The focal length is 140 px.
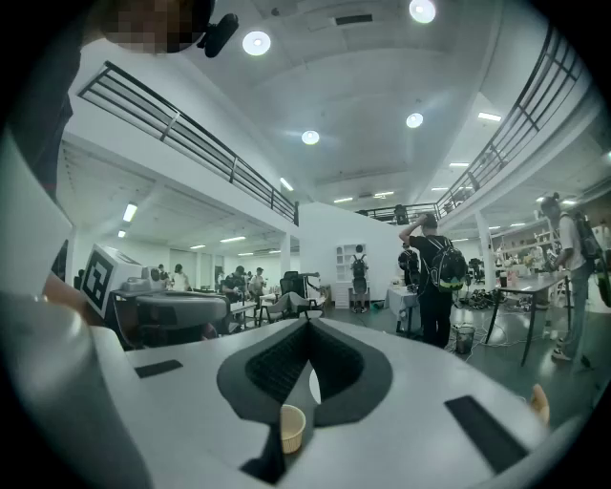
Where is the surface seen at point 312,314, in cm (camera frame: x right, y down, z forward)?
(6.9, 109.9, 221.1)

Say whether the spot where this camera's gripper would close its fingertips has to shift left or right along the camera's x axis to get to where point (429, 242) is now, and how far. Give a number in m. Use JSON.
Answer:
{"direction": "right", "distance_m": 1.340}

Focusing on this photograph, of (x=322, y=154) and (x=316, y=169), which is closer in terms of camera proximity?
(x=322, y=154)

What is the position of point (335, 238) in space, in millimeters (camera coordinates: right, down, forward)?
(942, -300, 4935)

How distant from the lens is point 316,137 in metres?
3.922

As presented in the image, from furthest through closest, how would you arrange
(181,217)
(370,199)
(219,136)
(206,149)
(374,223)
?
(370,199), (374,223), (181,217), (219,136), (206,149)

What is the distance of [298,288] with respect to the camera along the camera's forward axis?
3170 millimetres

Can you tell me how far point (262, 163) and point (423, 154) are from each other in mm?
6968

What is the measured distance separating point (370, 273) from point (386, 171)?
18.907ft

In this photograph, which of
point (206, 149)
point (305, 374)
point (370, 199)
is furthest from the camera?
point (370, 199)

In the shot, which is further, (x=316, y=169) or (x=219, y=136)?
(x=316, y=169)

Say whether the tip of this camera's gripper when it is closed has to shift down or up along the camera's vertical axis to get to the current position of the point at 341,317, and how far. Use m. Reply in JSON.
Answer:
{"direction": "down", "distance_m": 1.669}

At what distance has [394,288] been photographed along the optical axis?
2.088 metres

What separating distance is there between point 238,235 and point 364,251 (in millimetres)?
4410

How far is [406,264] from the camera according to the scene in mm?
3582

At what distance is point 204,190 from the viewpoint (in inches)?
79.18

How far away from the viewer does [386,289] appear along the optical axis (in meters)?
4.168

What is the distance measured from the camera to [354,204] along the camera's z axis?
30.535 ft

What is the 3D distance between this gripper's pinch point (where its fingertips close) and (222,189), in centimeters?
297.3

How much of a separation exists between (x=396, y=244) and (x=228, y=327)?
496.5 centimetres

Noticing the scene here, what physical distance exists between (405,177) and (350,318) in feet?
26.515

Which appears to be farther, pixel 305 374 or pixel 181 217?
pixel 181 217

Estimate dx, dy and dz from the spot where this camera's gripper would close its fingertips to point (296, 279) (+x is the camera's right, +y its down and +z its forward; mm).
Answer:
(-258, 665, 3029)

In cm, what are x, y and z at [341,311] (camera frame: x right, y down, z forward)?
(90.9, 179.5, 374.1)

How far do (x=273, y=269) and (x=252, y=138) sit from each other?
5757mm

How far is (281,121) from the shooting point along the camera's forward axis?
3.860 meters

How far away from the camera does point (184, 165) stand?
63.71 inches
